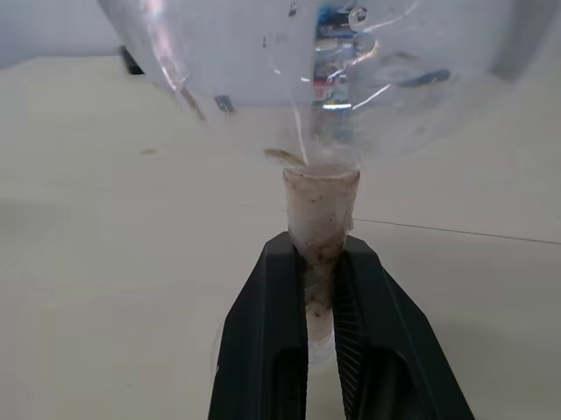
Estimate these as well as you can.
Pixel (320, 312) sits 9 cm from the camera.
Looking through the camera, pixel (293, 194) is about 7 cm away.
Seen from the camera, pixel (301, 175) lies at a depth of 7 cm.
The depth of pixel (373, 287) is 7 cm.
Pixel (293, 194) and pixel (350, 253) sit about 2 cm from each other.
